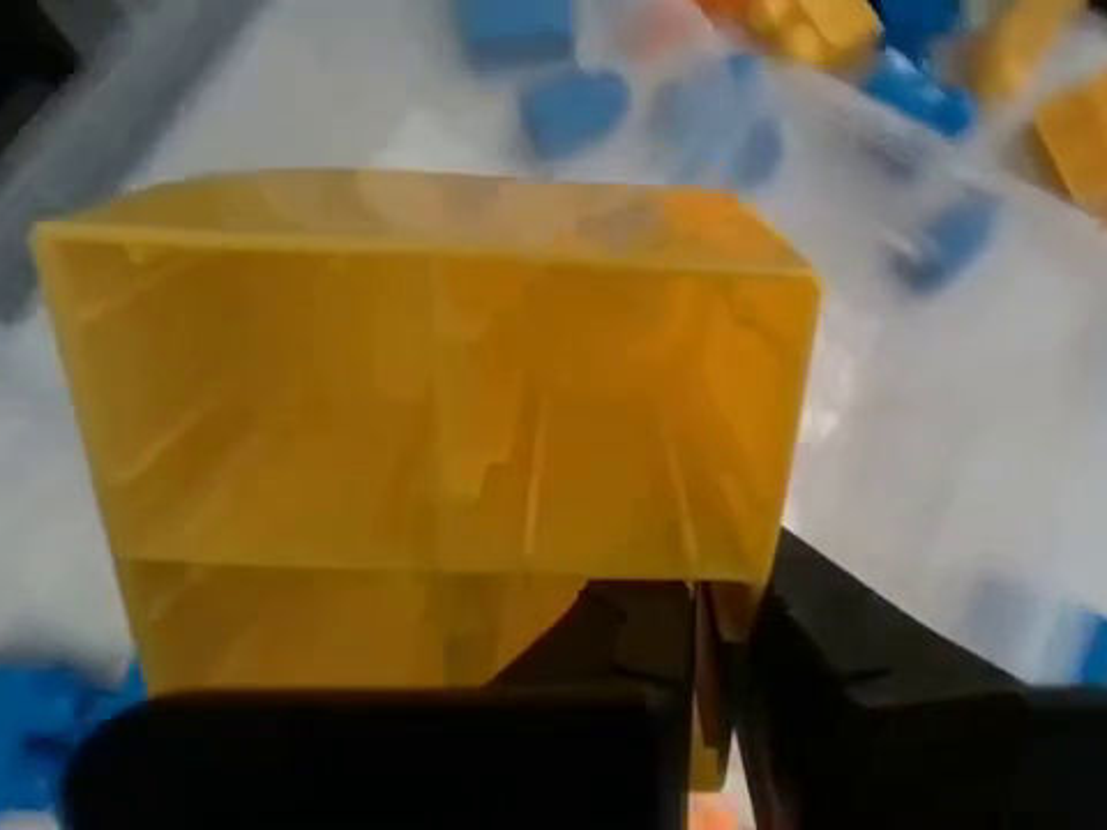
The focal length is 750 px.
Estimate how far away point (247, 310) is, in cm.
6.7
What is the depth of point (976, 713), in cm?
3.9
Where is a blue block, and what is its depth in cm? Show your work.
Pixel: (573, 104)
Edges: (526, 131), (627, 86)
Size in the image = sqrt((627 - 526)^2 + (131 - 86)^2) = 111 px
True size ≈ 6.3 cm
Depth = focal length * true size / size in the image = 750 * 6.3 / 111 = 42.6 cm
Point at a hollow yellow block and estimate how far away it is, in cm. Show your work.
Pixel: (434, 381)
Edges: (85, 433), (797, 421)
Size in the image = sqrt((797 - 85)^2 + (433 - 421)^2) = 712 px
True size ≈ 6.9 cm
Depth = focal length * true size / size in the image = 750 * 6.9 / 712 = 7.3 cm
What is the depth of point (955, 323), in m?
0.45
